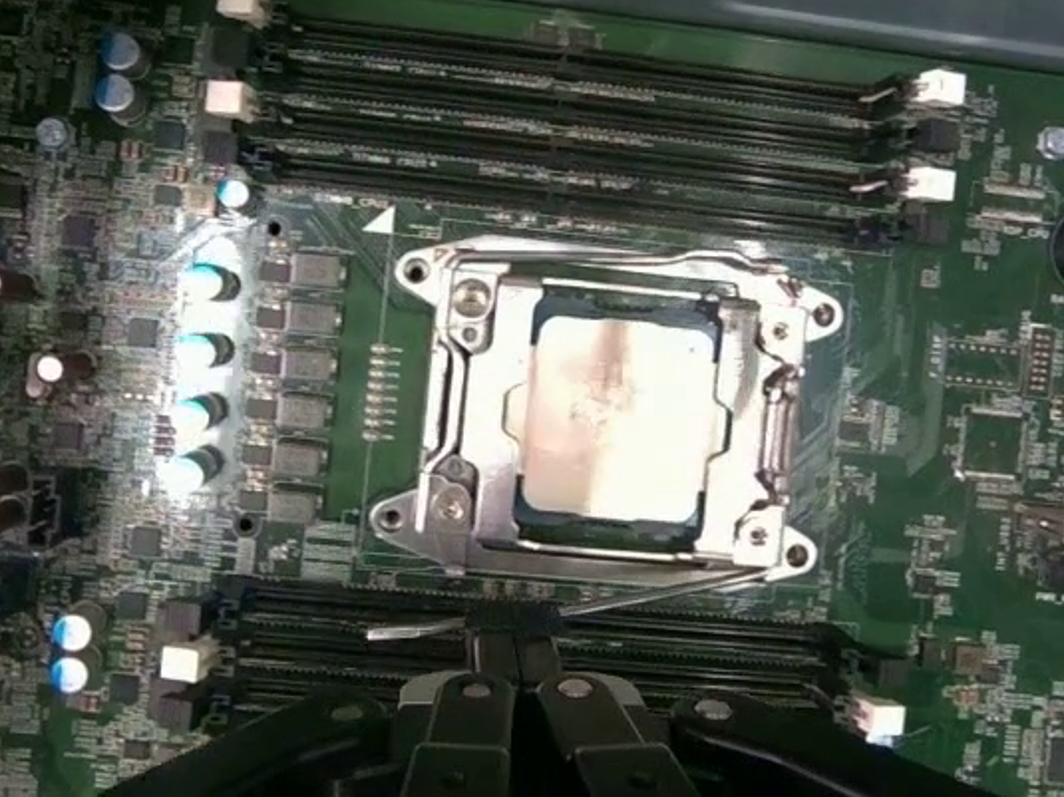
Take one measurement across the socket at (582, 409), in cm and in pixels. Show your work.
Actual size ~ 8.4 cm
Edges: (428, 397), (797, 427)
Size in pixels = sqrt((797 - 428)**2 + (427 - 397)**2) = 370 px
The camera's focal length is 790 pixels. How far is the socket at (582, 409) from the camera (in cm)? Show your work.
Depth = focal length * actual size / size in pixels = 790 * 8.4 / 370 = 17.9 cm
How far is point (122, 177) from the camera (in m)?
0.175
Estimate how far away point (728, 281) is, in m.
0.179
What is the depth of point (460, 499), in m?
0.173
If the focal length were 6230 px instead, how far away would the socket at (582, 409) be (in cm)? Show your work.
Depth = focal length * actual size / size in pixels = 6230 * 8.4 / 370 = 141.4 cm
